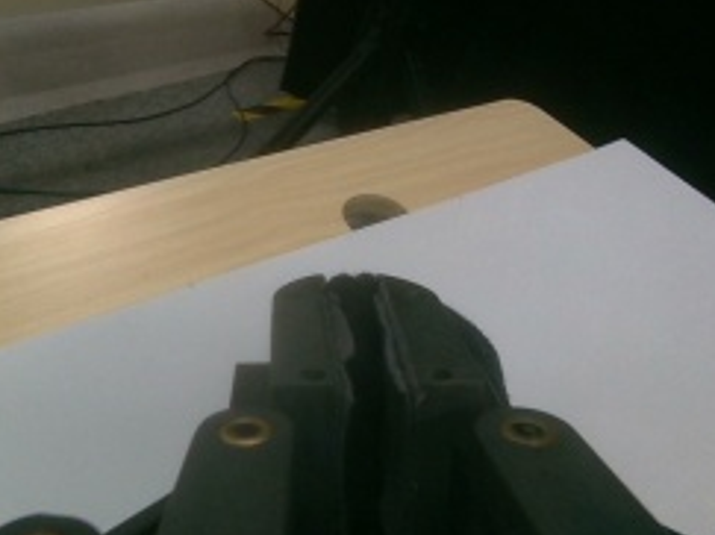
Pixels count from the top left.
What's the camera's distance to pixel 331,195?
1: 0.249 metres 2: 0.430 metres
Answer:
2: 0.430 metres
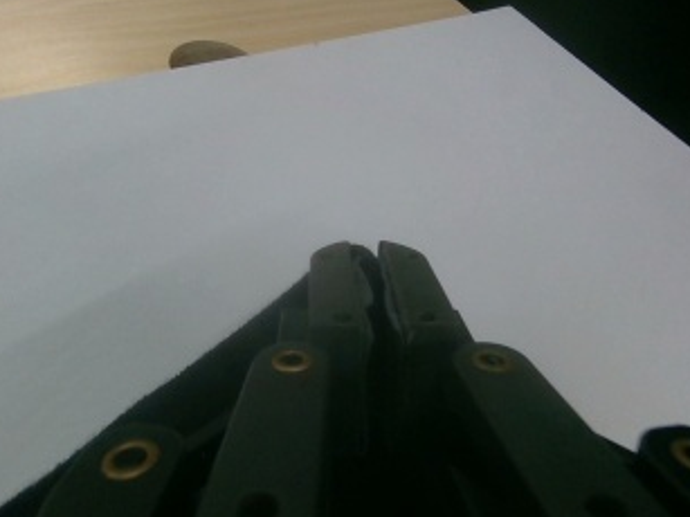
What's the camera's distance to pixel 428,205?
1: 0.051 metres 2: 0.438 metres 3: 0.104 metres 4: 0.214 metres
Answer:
4: 0.214 metres
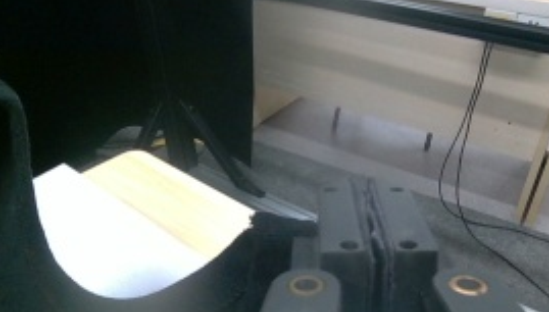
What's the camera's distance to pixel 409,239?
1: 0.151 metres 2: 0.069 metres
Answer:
2: 0.069 metres
